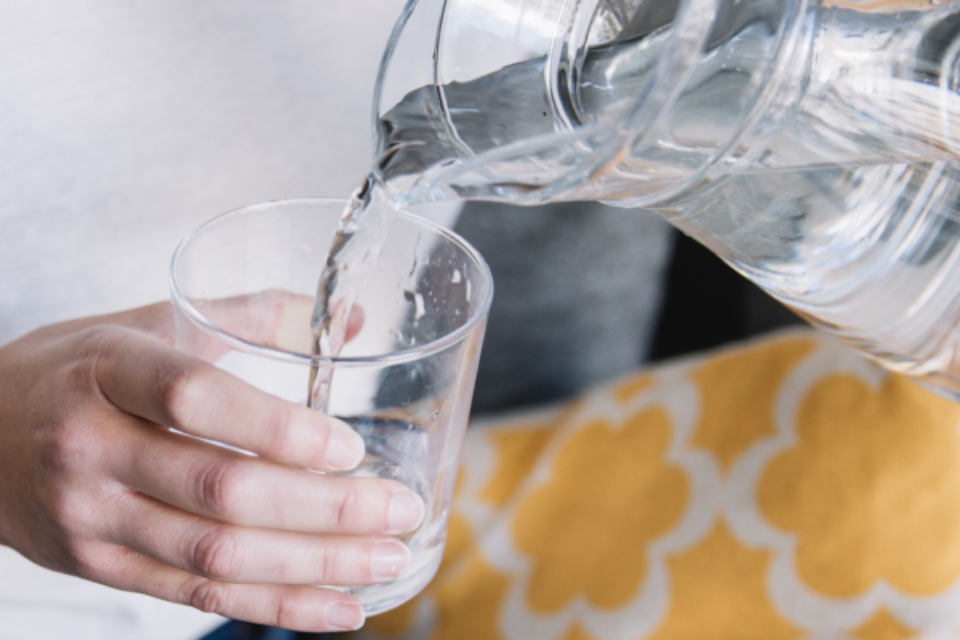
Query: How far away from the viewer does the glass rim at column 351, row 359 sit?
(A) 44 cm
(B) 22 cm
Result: (A)
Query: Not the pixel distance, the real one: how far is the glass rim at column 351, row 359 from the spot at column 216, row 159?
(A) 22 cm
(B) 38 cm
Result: (A)
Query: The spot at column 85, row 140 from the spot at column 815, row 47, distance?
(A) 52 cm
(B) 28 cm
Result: (B)
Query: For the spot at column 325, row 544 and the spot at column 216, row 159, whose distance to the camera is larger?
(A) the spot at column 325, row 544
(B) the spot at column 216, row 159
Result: (B)
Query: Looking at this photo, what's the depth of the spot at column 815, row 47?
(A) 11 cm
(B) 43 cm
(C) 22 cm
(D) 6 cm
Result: (B)
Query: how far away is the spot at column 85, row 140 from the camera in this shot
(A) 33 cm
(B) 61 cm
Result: (B)
